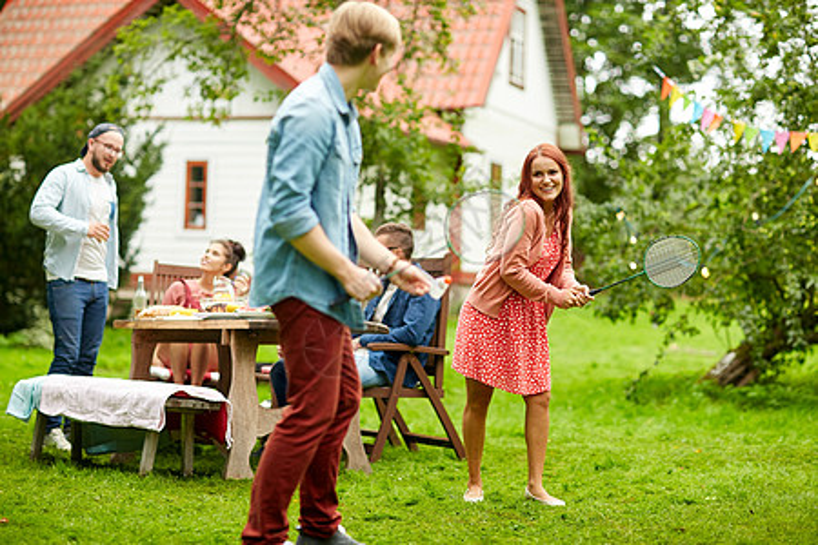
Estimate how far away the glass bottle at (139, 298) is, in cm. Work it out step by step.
Endpoints: (140, 275), (136, 316)
Physical span: about 26.2 cm
Apparent span = sqrt((140 - 136)^2 + (316 - 275)^2) = 41 px
Focal length: about 1070 px
Depth = focal length * physical span / apparent span = 1070 * 26.2 / 41 = 683.8 cm
